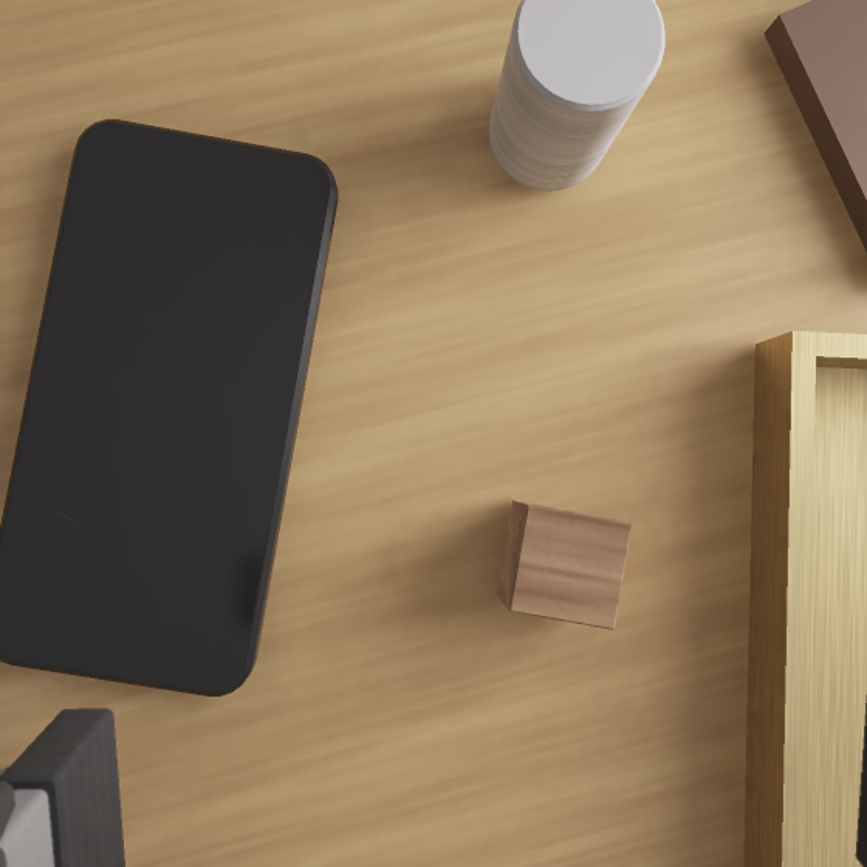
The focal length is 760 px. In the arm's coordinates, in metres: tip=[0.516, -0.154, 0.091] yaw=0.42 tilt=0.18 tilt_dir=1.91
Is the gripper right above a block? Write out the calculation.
Block: pixel (564, 564)
Going straight down, the gripper lands at: (451, 630)
Offset right in the image ≈ 0.026 m
Offset up in the image ≈ 0.020 m
Image right, in the arm's axes = (cos(yaw), sin(yaw)) = (cos(0.42), sin(0.42)) = (0.913, 0.408)
Image up, in the arm's axes = (-sin(yaw), cos(yaw)) = (-0.408, 0.913)
Move = offset right × image right + offset up × image up = 0.026 × (0.913, 0.408) + 0.020 × (-0.408, 0.913) = (0.016, 0.029) m
New position = tip + move = (0.516, -0.154) + (0.016, 0.029) = (0.532, -0.125) m
Length of the move = √(0.016² + 0.029²) = 0.033 m
Lined up (within 0.02 m)? 0.033 ≥ 0.02, so no
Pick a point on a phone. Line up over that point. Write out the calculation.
Phone: pixel (163, 407)
Going straight down, the gripper lands at: (451, 630)
Offset right in the image ≈ -0.073 m
Offset up in the image ≈ 0.061 m
Image right, in the arm's axes = (cos(yaw), sin(yaw)) = (cos(0.42), sin(0.42)) = (0.913, 0.408)
Image up, in the arm's axes = (-sin(yaw), cos(yaw)) = (-0.408, 0.913)
Move = offset right × image right + offset up × image up = -0.073 × (0.913, 0.408) + 0.061 × (-0.408, 0.913) = (-0.092, 0.026) m
New position = tip + move = (0.516, -0.154) + (-0.092, 0.026) = (0.424, -0.128) m
Length of the move = √((-0.092)² + 0.026²) = 0.096 m
Lined up to begin with (within 0.02 m)? 0.096 ≥ 0.02, so no
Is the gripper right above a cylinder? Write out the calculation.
Cylinder: pixel (572, 85)
Going straight down, the gripper lands at: (451, 630)
Offset right in the image ≈ 0.025 m
Offset up in the image ≈ 0.125 m
Image right, in the arm's axes = (cos(yaw), sin(yaw)) = (cos(0.42), sin(0.42)) = (0.913, 0.408)
Image up, in the arm's axes = (-sin(yaw), cos(yaw)) = (-0.408, 0.913)
Move = offset right × image right + offset up × image up = 0.025 × (0.913, 0.408) + 0.125 × (-0.408, 0.913) = (-0.028, 0.124) m
New position = tip + move = (0.516, -0.154) + (-0.028, 0.124) = (0.488, -0.030) m
Length of the move = √((-0.028)² + 0.124²) = 0.127 m
Lined up (within 0.02 m)? 0.127 ≥ 0.02, so no
